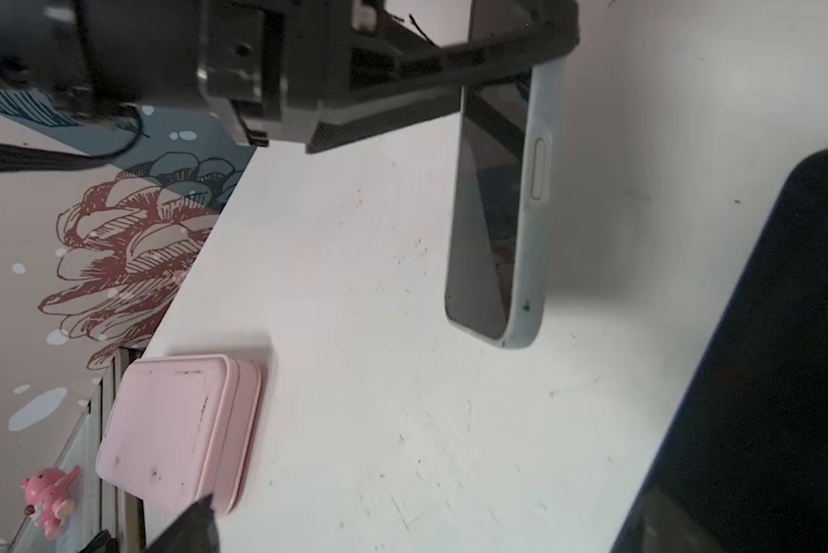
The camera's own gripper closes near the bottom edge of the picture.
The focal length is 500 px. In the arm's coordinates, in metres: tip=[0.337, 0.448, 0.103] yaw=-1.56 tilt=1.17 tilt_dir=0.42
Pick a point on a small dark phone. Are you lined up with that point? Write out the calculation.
Small dark phone: pixel (511, 124)
Going straight down, the gripper lands at: (622, 542)
Offset right in the picture ≈ 0.009 m (measured in the arm's xy plane; from this camera angle, the point appears left of the landing spot)
Offset up in the picture ≈ 0.109 m
Picture right, in the arm's axes = (cos(yaw), sin(yaw)) = (cos(-1.56), sin(-1.56)) = (0.011, -1.000)
Picture up, in the arm's axes = (-sin(yaw), cos(yaw)) = (1.000, 0.011)
Move = offset right × picture right + offset up × picture up = 0.009 × (0.011, -1.000) + 0.109 × (1.000, 0.011) = (0.109, -0.008) m
Target = tip + move = (0.337, 0.448) + (0.109, -0.008) = (0.446, 0.440) m
Length of the move = √(0.109² + (-0.008)²) = 0.109 m
Lined up (within 0.02 m)? 0.109 ≥ 0.02, so no
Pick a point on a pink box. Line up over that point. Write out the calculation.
Pink box: pixel (175, 445)
Going straight down, the gripper lands at: (622, 542)
Offset right in the picture ≈ -0.272 m
Offset up in the picture ≈ 0.053 m
Picture right, in the arm's axes = (cos(yaw), sin(yaw)) = (cos(-1.56), sin(-1.56)) = (0.011, -1.000)
Picture up, in the arm's axes = (-sin(yaw), cos(yaw)) = (1.000, 0.011)
Move = offset right × picture right + offset up × picture up = -0.272 × (0.011, -1.000) + 0.053 × (1.000, 0.011) = (0.050, 0.273) m
Target = tip + move = (0.337, 0.448) + (0.050, 0.273) = (0.387, 0.721) m
Length of the move = √(0.050² + 0.273²) = 0.278 m
Lined up to begin with (within 0.02 m)? 0.278 ≥ 0.02, so no
